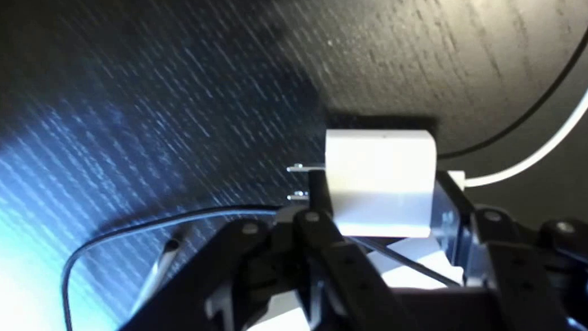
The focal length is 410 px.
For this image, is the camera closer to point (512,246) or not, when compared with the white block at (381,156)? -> Yes
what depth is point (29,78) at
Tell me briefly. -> 0.181 m or so.
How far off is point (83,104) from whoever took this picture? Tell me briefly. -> Around 0.186 m.
